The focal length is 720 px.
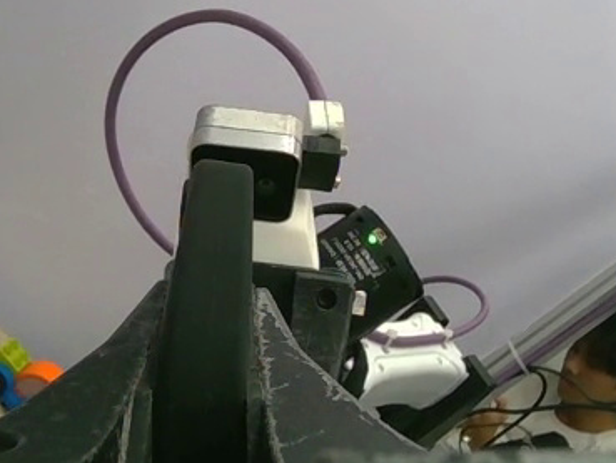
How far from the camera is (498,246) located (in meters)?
0.829

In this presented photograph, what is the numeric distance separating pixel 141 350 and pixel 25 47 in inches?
27.90

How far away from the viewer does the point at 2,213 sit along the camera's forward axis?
0.778m

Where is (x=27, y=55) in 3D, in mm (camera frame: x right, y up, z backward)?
(-297, 185, -726)

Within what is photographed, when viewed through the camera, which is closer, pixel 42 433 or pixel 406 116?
pixel 42 433

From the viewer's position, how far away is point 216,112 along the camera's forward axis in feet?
0.904

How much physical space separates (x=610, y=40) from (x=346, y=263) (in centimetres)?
55.6

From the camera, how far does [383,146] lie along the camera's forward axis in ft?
2.582

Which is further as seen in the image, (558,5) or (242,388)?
(558,5)

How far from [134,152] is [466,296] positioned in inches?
16.12

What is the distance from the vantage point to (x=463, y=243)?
2.711ft

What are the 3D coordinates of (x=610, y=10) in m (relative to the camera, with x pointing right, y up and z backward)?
(0.317, 0.233, -0.764)

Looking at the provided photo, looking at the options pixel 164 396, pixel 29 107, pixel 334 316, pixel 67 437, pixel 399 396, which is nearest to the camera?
pixel 67 437

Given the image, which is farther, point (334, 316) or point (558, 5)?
point (558, 5)

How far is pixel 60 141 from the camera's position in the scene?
0.758 metres

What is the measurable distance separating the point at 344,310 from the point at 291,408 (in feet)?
0.609

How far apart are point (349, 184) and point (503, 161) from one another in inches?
6.68

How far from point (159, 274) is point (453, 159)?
0.353 m

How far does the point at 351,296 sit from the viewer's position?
0.272 metres

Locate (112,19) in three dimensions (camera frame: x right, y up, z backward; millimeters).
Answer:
(-205, 221, -723)

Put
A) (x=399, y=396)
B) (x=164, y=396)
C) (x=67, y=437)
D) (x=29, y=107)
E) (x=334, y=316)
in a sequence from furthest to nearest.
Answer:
1. (x=29, y=107)
2. (x=399, y=396)
3. (x=334, y=316)
4. (x=164, y=396)
5. (x=67, y=437)

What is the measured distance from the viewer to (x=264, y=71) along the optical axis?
752mm

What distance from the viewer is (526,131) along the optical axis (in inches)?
31.23
